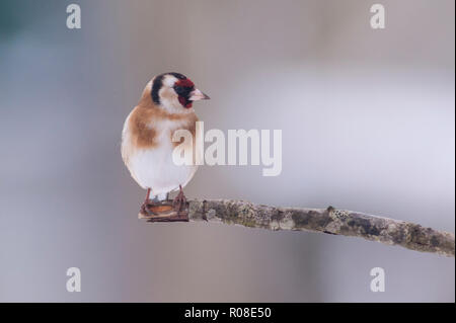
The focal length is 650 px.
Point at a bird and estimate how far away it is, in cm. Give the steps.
Pixel: (158, 138)
Edges: (150, 214), (169, 72)
Size in the image = √((169 − 150)² + (214 − 72)²) = 143 px
Actual size ≈ 9.6 cm
Depth = focal length × actual size ÷ size in the image = 650 × 9.6 ÷ 143 = 43.6 cm
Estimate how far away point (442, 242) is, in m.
0.43
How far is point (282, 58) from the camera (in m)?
0.48
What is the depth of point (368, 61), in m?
0.48
